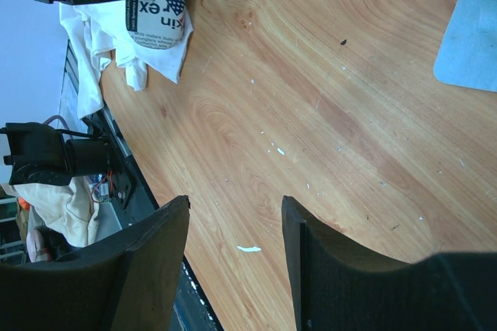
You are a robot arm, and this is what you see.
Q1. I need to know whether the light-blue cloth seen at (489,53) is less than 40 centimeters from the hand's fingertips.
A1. Yes.

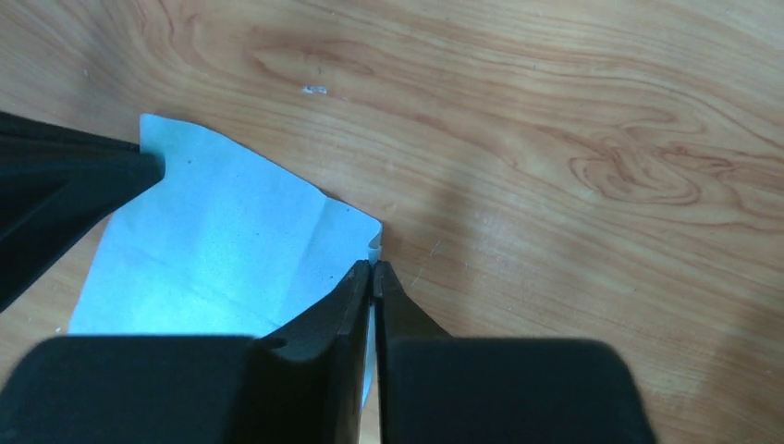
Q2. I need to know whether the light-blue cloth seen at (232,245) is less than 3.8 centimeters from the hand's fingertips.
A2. No.

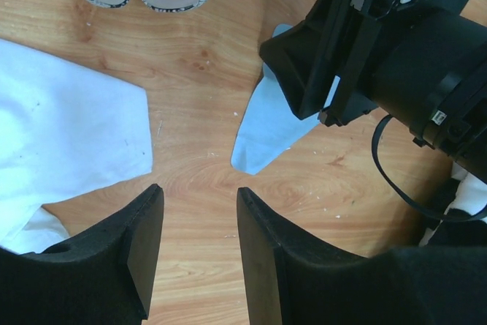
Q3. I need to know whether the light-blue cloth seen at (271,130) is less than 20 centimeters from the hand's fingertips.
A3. Yes.

